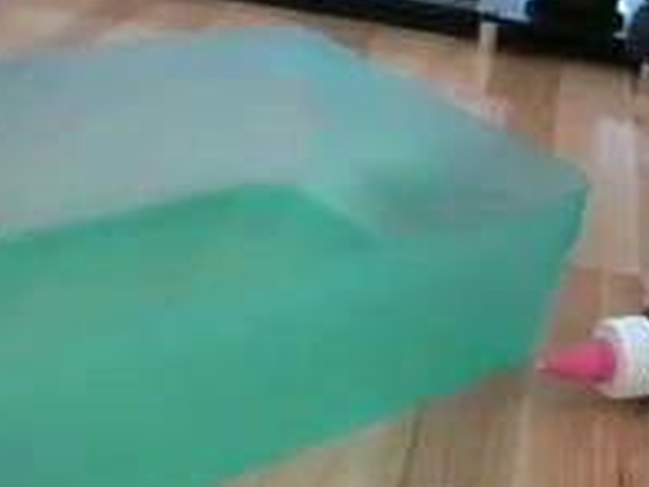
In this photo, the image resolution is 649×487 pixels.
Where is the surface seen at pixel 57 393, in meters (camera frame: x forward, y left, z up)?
(0.265, 0.062, -0.036)

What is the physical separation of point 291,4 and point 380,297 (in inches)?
18.30

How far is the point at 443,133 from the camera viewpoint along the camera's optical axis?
41.0cm

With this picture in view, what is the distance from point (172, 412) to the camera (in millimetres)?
292

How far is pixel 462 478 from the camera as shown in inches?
12.68

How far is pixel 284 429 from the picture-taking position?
1.064ft

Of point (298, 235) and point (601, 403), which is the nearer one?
point (601, 403)

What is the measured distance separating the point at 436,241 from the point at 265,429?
0.248 feet

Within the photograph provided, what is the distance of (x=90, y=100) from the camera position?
44.9 cm

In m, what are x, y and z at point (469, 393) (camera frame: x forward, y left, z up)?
(0.362, -0.050, -0.051)

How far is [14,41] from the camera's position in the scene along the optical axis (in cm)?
64.0

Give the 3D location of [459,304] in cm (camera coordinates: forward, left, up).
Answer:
(34.3, -4.4, -2.0)

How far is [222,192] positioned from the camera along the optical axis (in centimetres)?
48.9

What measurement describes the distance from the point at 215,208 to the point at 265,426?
0.568ft

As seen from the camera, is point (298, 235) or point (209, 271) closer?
point (209, 271)

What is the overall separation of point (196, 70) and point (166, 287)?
3.94 inches

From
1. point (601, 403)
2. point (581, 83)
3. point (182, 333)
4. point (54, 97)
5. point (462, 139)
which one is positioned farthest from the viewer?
point (581, 83)

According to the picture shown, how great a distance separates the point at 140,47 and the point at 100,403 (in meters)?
0.211

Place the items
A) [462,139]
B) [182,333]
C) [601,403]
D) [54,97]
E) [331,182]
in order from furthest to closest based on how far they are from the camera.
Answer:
[331,182] > [54,97] > [462,139] > [601,403] > [182,333]

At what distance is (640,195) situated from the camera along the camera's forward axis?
52.1 centimetres

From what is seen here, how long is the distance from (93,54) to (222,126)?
6.2cm

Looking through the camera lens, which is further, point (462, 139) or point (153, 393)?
point (462, 139)

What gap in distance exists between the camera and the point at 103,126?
45.6 cm
